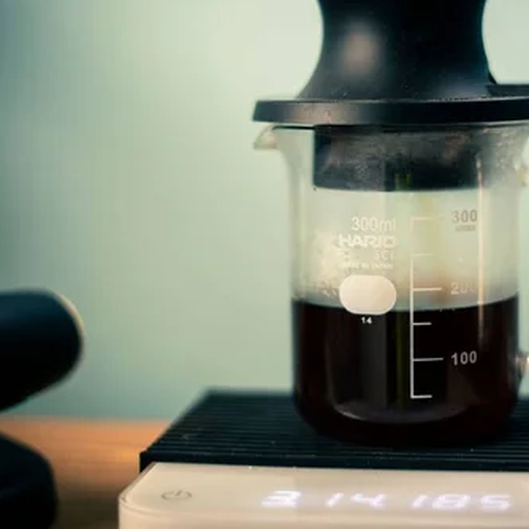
Input: Which is the more faraway one, the digital number display near <388, 502> or the surface at <170, 140>?
Output: surface at <170, 140>
Input: How far is the black plastic lid from where the picture was taken (centimetres)?
Output: 66.9
Input: From the camera, how far is the surface at <403, 361> (centimetres)?
Output: 67.1
Input: Please report the distance between the lens and the black rubber scale mat. (Unit: centimetres)
Output: 67.7
Input: For this image, determine the depth of the surface at <417, 148>. (Unit: centimetres)
Output: 67.1
Input: What's the z-distance of the surface at <480, 404> from the camera (centimetres)?
Output: 68.3
